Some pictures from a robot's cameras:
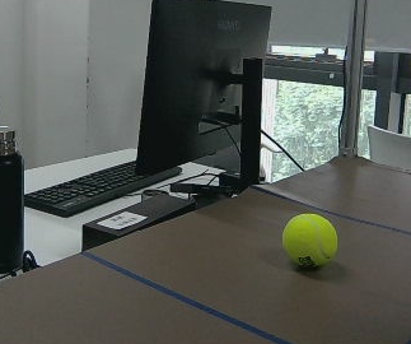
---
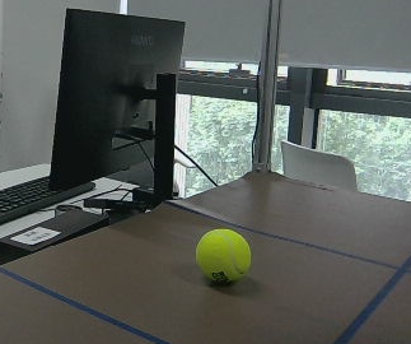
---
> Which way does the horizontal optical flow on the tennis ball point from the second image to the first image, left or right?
right
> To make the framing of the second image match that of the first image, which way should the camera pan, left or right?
left
